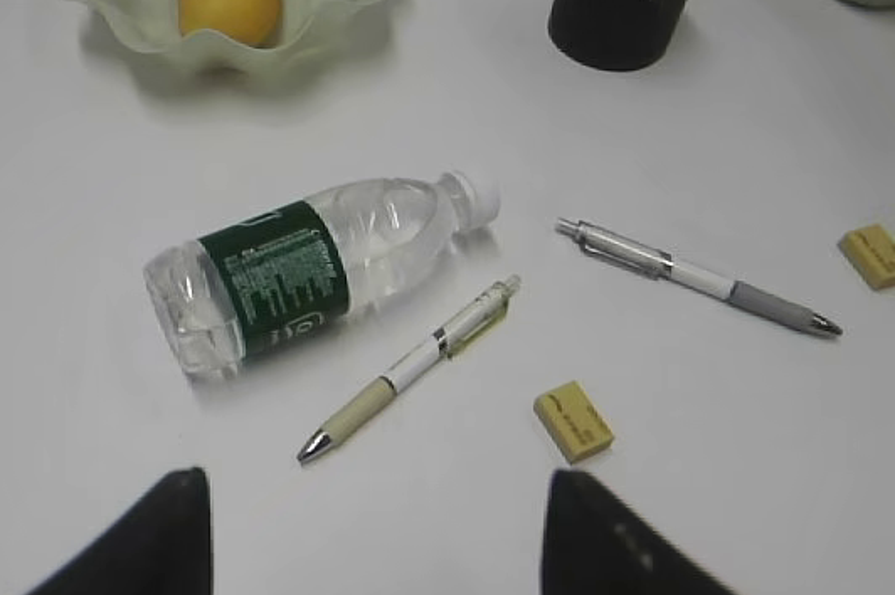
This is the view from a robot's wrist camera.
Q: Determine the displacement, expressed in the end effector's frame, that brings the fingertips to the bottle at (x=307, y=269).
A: left 27 mm, down 41 mm and forward 249 mm
